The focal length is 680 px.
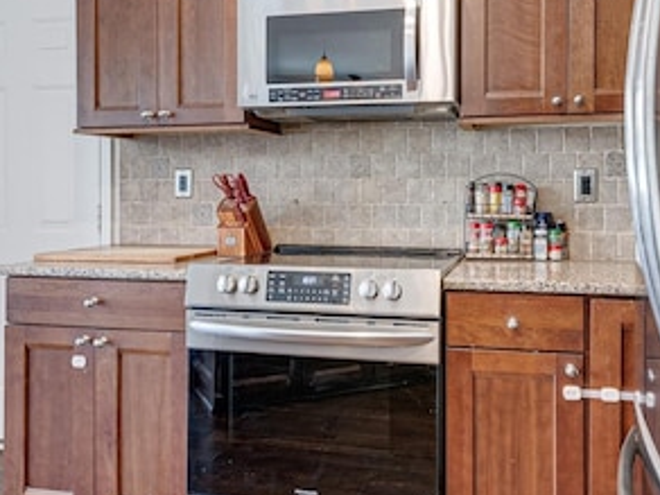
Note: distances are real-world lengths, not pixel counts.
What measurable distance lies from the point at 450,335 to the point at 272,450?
0.64 m

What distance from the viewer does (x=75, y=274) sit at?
232 centimetres

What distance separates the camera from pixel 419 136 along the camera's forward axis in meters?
2.56

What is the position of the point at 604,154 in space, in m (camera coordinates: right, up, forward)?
(0.99, 0.33, 2.36)

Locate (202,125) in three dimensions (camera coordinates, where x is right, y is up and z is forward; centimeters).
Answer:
(-45, 45, 249)

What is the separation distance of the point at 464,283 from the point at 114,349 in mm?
1156

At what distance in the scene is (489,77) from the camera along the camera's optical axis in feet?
7.02

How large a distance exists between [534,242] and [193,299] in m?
1.15

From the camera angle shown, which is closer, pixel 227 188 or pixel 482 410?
pixel 482 410

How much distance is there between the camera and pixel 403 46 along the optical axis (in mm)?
2123

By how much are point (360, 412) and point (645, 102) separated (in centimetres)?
139

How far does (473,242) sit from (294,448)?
0.93m

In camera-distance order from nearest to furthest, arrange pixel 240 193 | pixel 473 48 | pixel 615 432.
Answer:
pixel 615 432 → pixel 473 48 → pixel 240 193

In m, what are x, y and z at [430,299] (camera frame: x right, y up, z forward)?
(0.29, -0.14, 1.91)

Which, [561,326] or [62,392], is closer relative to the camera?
[561,326]

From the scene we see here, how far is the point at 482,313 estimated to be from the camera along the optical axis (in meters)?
1.91

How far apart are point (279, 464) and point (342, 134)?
1.23 meters

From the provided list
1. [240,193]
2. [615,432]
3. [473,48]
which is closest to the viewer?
[615,432]

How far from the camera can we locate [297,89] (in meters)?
2.25

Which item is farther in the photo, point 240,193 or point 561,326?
point 240,193

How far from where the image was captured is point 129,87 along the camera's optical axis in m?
2.57

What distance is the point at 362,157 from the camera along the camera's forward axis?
104 inches

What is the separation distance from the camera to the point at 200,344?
2159mm
